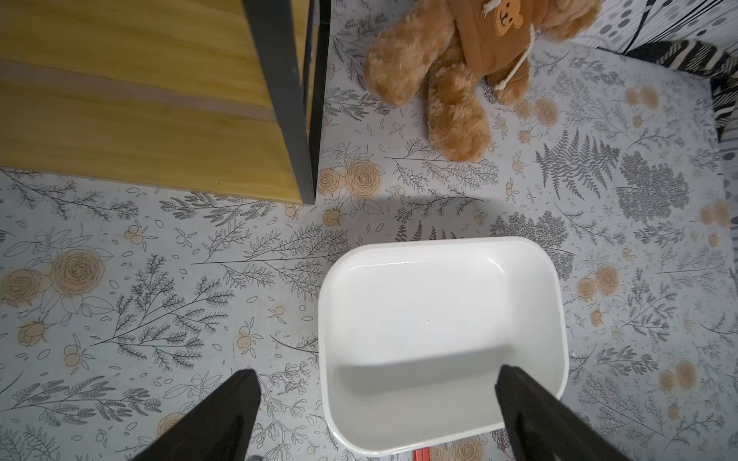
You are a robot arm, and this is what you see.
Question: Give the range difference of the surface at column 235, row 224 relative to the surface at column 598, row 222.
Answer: about -100 mm

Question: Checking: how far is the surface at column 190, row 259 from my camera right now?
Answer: about 249 mm

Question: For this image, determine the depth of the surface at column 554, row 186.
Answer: about 349 mm

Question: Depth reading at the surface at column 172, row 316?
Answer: about 242 mm

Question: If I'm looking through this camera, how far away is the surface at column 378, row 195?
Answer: about 295 mm

